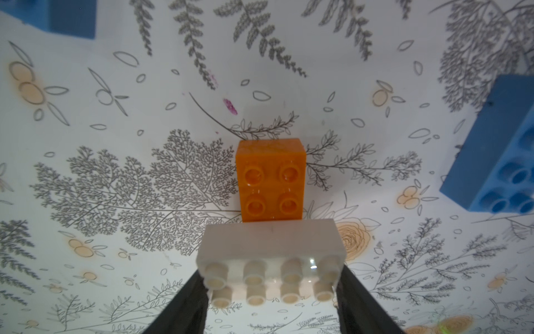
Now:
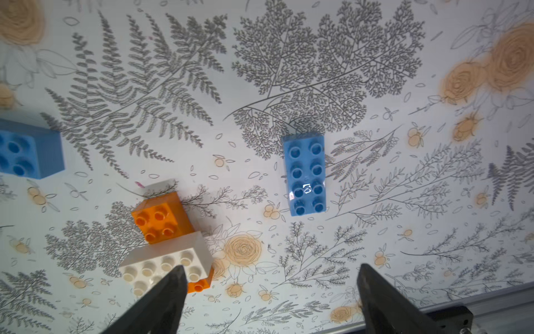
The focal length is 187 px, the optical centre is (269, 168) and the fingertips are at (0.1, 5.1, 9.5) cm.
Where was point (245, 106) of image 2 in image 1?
out of view
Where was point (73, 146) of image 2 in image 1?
out of view
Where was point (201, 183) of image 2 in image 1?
[334, 128]
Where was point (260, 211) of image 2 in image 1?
[395, 194]
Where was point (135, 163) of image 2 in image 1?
[235, 61]
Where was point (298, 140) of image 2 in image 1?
out of view
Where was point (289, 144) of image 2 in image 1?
out of view
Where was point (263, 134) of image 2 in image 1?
[477, 62]
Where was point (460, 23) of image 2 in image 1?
out of view
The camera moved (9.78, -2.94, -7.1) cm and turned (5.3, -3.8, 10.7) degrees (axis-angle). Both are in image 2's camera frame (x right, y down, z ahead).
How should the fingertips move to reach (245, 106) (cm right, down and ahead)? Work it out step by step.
Same point in image 1: out of view, so can't triangulate
Estimated depth ≈ 14.8 cm
Right of the camera ≈ -1.9 cm
Down from the camera ≈ -4.5 cm
From the fingertips = (right, down, depth) - fingertips = (-1.9, -4.5, 14.8) - (0.1, 5.1, 9.5) = (-2.0, -9.6, 5.3) cm
If I closed now, would that point be between the fingertips? no
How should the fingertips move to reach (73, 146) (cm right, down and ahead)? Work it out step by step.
Same point in image 1: out of view, so can't triangulate
Estimated depth ≈ 15.0 cm
Right of the camera ≈ -15.8 cm
Down from the camera ≈ -1.6 cm
From the fingertips = (right, down, depth) - fingertips = (-15.8, -1.6, 15.0) - (0.1, 5.1, 9.5) = (-15.9, -6.7, 5.5) cm
If I closed now, would that point be between the fingertips? no
